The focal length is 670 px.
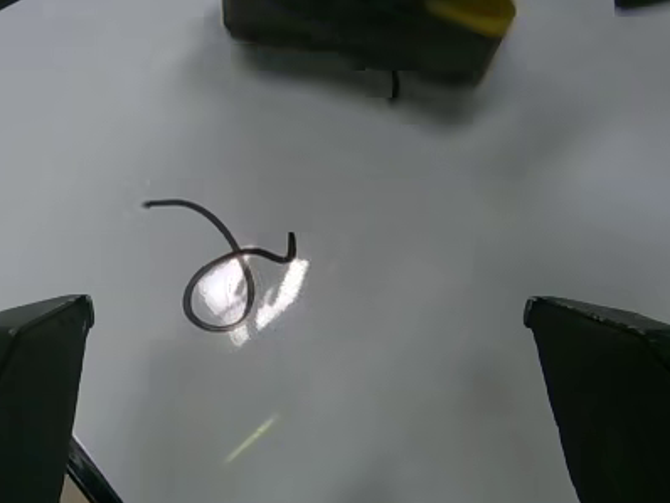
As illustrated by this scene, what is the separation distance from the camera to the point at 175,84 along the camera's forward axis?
0.600 feet

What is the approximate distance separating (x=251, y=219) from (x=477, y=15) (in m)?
0.073

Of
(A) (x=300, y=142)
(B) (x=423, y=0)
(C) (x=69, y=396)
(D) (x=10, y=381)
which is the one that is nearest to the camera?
(D) (x=10, y=381)

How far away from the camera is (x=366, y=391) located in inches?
6.34

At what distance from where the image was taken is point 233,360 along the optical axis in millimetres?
158

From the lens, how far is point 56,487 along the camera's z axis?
0.083 meters

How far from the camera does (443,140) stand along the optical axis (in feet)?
0.636

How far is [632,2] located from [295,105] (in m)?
0.085

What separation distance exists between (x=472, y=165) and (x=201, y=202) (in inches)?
3.02

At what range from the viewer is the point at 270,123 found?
18.5cm

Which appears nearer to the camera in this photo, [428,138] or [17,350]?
[17,350]

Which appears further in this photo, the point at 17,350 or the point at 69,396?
the point at 69,396

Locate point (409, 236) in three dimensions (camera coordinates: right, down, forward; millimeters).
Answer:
(19, -4, 181)

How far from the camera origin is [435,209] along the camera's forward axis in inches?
7.29

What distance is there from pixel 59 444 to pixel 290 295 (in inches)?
3.48

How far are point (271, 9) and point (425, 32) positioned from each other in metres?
0.036

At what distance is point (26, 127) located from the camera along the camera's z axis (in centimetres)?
16.7

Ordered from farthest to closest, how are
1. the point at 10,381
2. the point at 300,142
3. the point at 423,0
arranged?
the point at 300,142 → the point at 423,0 → the point at 10,381

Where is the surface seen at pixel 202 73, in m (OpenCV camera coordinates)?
(-0.038, -0.051, 0.186)

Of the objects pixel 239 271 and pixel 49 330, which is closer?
pixel 49 330

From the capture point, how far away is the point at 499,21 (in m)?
0.160

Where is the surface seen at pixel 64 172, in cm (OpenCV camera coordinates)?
(-7.0, -2.1, 16.6)

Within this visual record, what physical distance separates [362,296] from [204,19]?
0.094 meters
